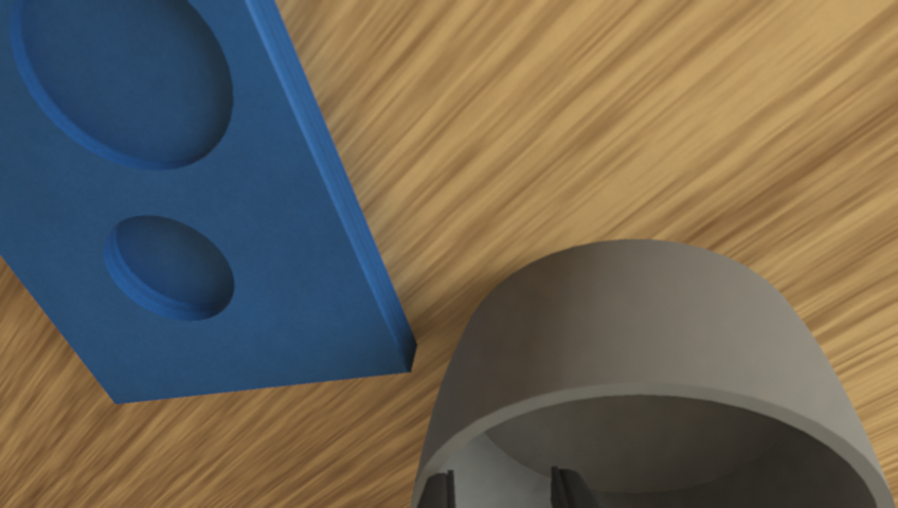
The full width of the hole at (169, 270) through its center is 3 cm.
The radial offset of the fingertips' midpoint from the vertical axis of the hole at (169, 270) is 7 cm.
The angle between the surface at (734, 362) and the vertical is 1°.
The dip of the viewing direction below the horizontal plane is 52°.
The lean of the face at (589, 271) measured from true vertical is 8°.
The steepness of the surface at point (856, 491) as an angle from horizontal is 88°.
